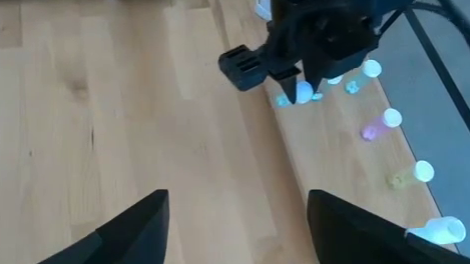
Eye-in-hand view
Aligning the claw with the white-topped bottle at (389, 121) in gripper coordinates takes 24.3 cm right and 6.8 cm down.
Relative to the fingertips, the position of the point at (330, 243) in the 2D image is lower.
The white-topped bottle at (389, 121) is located 42.2 cm from the end effector's fingertips.
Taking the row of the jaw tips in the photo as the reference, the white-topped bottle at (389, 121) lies above it.
